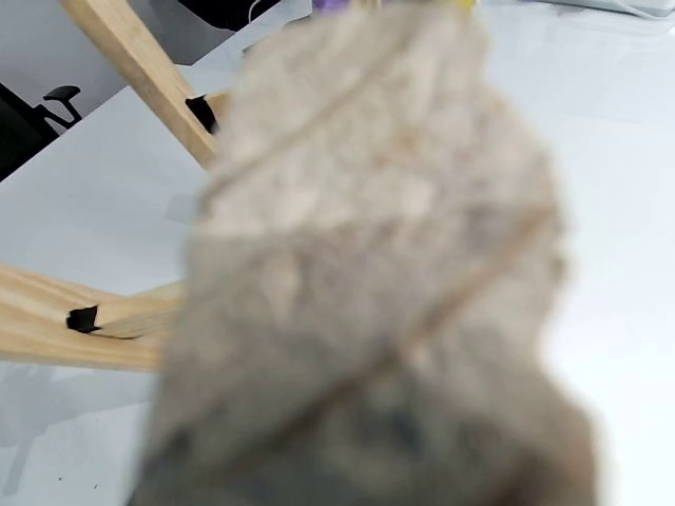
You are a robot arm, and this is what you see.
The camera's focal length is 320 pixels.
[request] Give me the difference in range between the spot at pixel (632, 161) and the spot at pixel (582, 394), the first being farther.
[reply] Approximately 6.8 centimetres
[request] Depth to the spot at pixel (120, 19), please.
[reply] Approximately 11.7 centimetres
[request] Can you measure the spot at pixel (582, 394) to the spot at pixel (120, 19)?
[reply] Approximately 28.9 centimetres
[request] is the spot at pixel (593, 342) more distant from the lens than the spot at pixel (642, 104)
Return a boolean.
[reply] False
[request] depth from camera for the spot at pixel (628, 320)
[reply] Approximately 20.2 centimetres
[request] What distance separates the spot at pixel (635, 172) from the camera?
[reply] Approximately 25.2 centimetres
